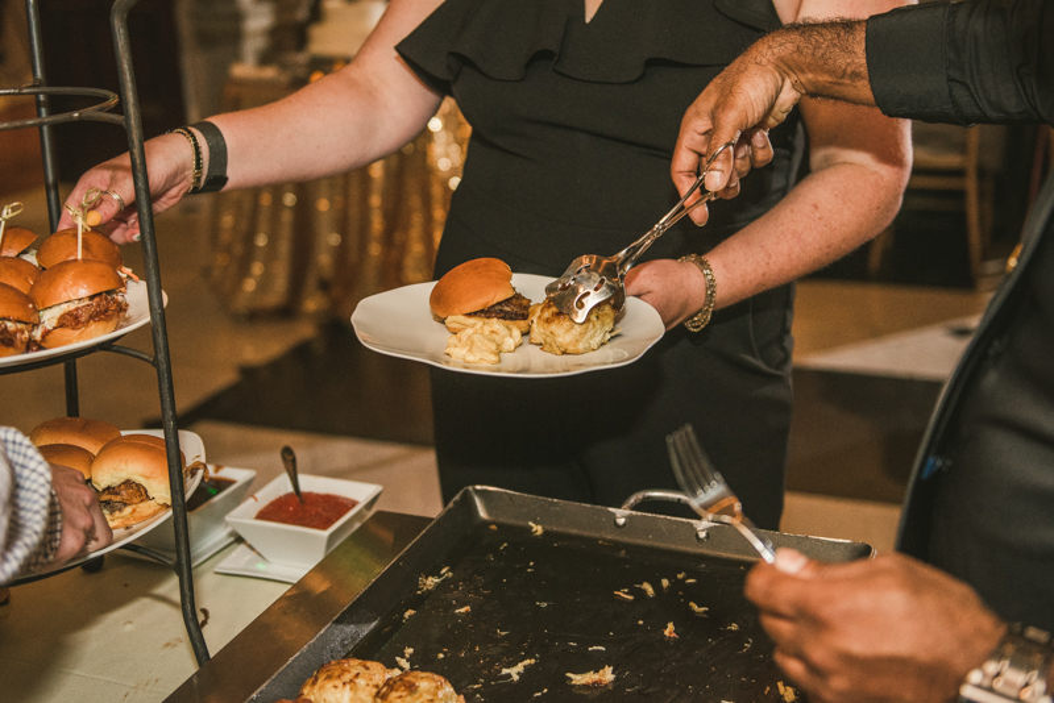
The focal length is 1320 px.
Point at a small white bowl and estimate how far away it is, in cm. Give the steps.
Location: (298, 536)
Endpoints: (239, 533), (378, 496)
Apparent size = sqrt((378 - 239)^2 + (533 - 496)^2) = 144 px
Real size: about 11.5 cm
Distance = focal length * real size / apparent size = 1320 * 11.5 / 144 = 105.4 cm
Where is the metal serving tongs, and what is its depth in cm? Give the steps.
Location: (614, 269)
Endpoints: (560, 311), (734, 145)
Apparent size = sqrt((734 - 560)^2 + (311 - 145)^2) = 240 px
Real size: about 18.6 cm
Distance = focal length * real size / apparent size = 1320 * 18.6 / 240 = 102.3 cm
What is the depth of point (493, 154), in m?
1.178
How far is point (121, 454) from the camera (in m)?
0.906
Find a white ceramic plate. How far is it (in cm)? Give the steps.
Location: (528, 361)
Endpoints: (352, 324), (658, 340)
Apparent size = sqrt((658 - 352)^2 + (340 - 324)^2) = 306 px
Real size: about 23.4 cm
Distance = focal length * real size / apparent size = 1320 * 23.4 / 306 = 100.9 cm
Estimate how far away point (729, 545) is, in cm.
99.1
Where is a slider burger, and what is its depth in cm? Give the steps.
Location: (478, 295)
Endpoints: (432, 294), (530, 302)
Apparent size = sqrt((530 - 432)^2 + (302 - 294)^2) = 98 px
Real size: about 7.9 cm
Distance = focal length * real size / apparent size = 1320 * 7.9 / 98 = 106.4 cm
